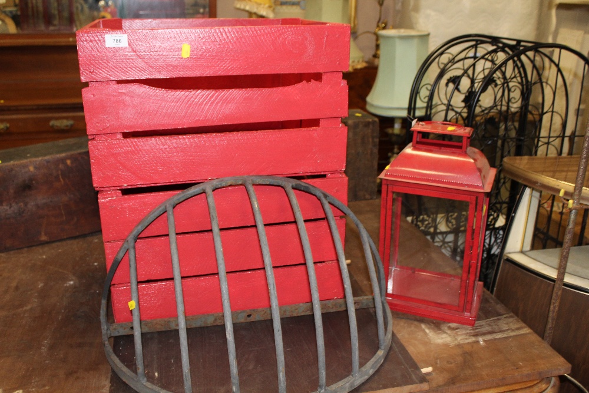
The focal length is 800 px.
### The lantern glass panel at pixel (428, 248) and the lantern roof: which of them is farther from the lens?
lantern glass panel

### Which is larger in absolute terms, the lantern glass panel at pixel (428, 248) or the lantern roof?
lantern glass panel

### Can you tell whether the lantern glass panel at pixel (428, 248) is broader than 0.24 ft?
Yes.

